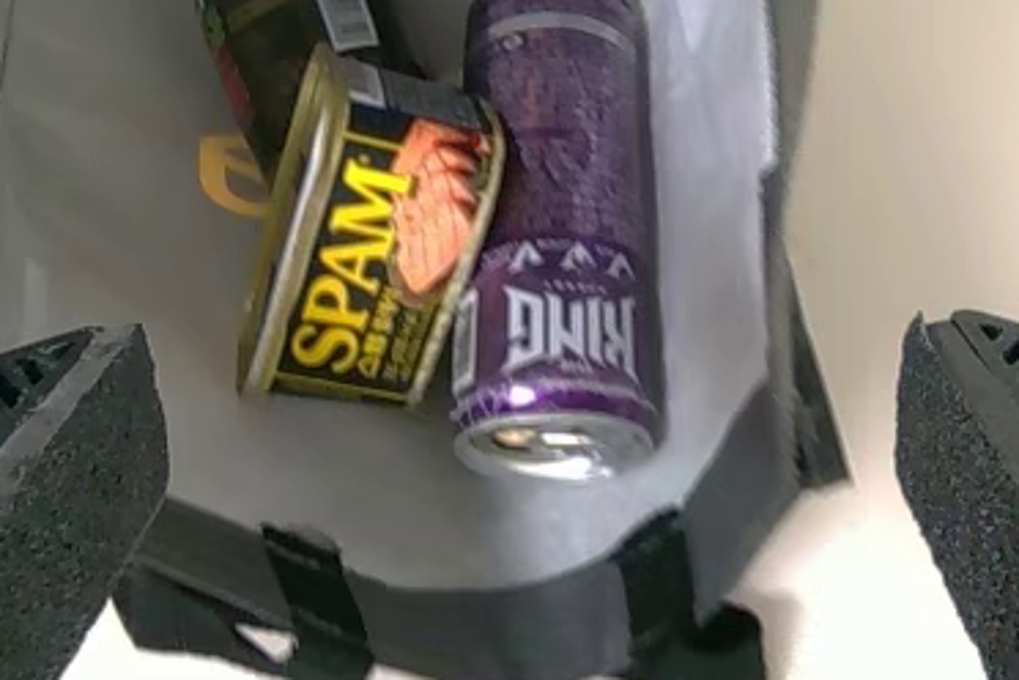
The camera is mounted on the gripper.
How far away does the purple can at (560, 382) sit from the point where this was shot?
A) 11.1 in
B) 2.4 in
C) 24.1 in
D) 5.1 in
A
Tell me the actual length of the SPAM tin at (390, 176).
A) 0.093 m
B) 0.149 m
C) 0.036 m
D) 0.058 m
A
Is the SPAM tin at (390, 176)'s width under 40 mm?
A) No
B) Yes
A
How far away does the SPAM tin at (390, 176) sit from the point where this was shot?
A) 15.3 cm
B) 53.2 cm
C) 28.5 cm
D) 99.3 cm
C
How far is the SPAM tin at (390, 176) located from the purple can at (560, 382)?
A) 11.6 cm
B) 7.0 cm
B
